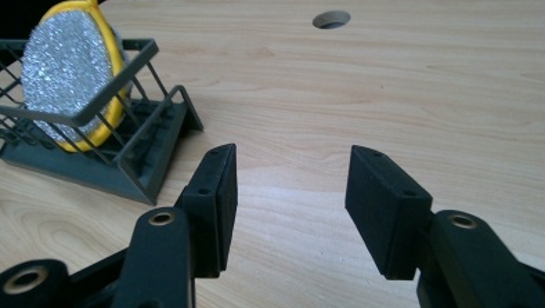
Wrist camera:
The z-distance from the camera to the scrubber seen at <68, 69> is 232 millimeters.
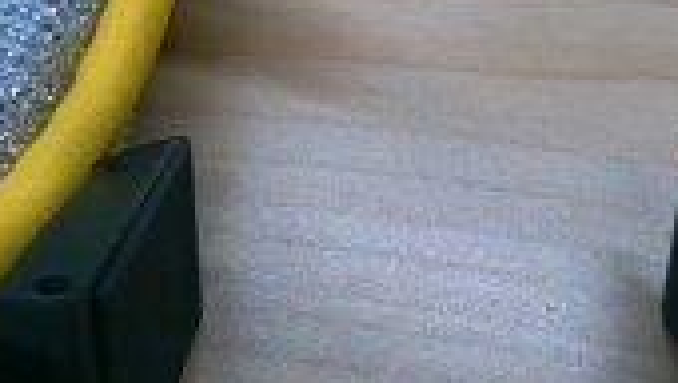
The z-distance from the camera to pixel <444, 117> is 123 millimeters.
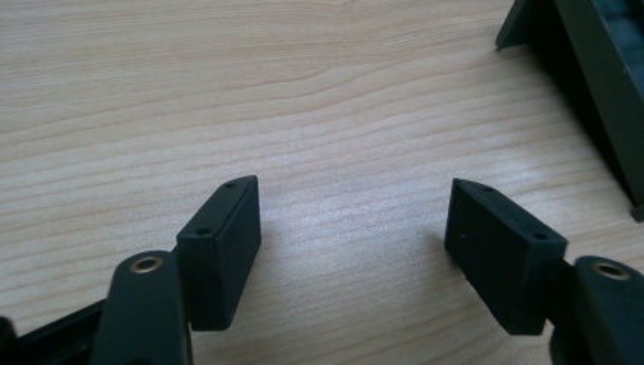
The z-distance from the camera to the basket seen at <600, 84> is 115 millimeters.
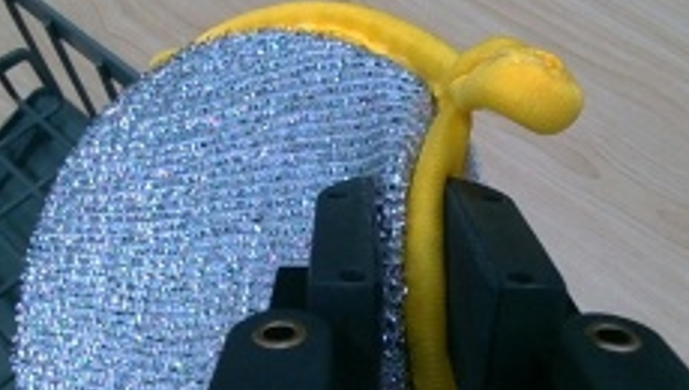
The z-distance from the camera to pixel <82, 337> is 122 millimeters.
